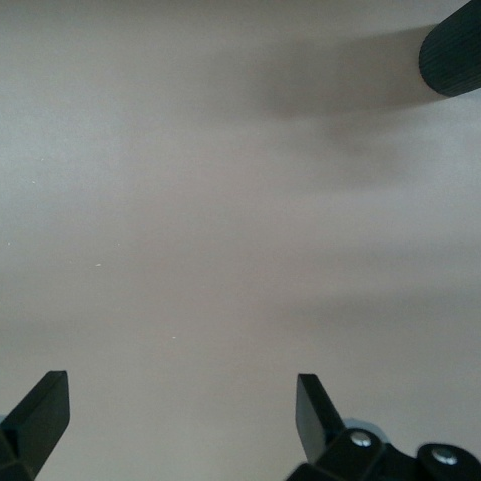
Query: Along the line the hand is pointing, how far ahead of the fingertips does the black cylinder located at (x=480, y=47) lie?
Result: Roughly 246 millimeters.
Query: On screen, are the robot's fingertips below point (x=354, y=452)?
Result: No.
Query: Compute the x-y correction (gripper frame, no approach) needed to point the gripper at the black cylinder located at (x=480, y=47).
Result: Move the gripper 282 millimeters right and 227 millimeters up.
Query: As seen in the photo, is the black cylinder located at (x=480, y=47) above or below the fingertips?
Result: The black cylinder located at (x=480, y=47) appears above the fingertips in the photo.
